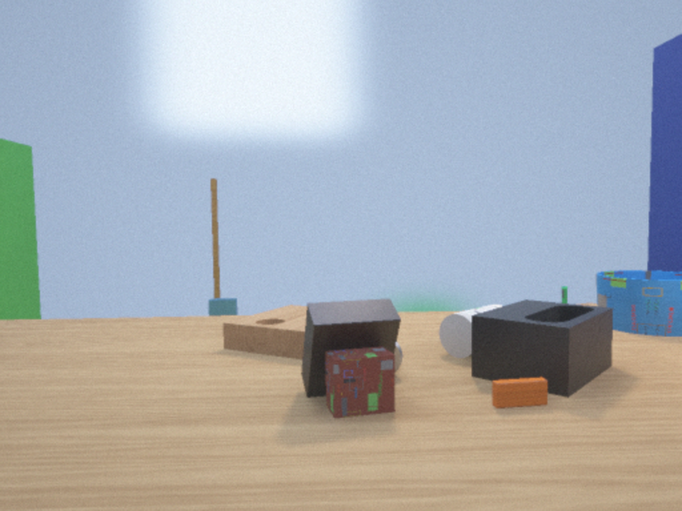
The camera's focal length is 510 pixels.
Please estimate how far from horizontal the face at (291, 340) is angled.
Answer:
90°
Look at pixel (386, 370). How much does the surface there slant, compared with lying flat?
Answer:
90°
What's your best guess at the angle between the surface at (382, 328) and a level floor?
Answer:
64°
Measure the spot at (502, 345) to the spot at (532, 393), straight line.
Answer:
8.4cm
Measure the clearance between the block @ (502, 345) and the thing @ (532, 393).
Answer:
3.1cm
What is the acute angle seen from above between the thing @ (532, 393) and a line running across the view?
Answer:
9°
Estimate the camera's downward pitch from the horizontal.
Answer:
4°
